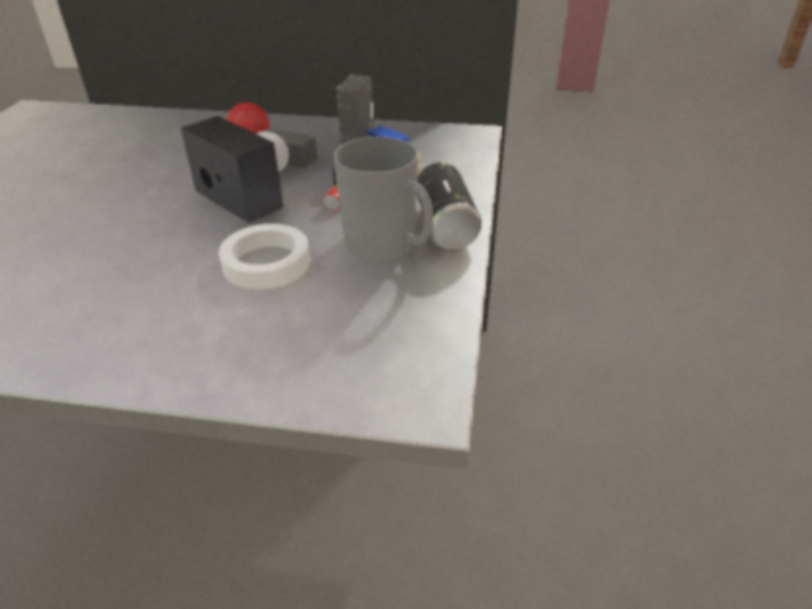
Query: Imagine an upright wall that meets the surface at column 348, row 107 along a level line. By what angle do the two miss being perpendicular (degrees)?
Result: 90
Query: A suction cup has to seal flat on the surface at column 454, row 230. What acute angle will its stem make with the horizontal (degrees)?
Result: 0
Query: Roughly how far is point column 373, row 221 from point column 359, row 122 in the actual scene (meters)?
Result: 0.270
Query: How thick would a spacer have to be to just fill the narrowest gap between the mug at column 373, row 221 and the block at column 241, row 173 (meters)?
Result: 0.115
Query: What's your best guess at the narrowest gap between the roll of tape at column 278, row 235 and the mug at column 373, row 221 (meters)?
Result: 0.047
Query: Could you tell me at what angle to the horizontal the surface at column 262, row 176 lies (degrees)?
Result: 90
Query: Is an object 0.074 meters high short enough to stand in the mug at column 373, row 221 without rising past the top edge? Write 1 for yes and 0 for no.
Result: 1
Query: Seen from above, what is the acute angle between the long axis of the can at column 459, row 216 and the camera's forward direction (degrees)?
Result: 8
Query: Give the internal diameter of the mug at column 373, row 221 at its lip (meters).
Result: 0.094
